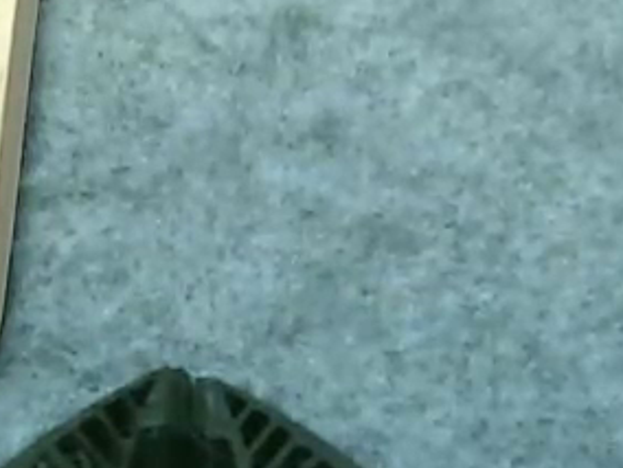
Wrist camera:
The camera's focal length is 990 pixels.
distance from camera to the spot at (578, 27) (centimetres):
16.5
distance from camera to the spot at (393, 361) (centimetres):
15.3
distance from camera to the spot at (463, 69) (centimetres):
16.6
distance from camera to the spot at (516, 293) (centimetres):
15.4
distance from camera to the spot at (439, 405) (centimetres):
15.0
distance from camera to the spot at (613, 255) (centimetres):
15.3
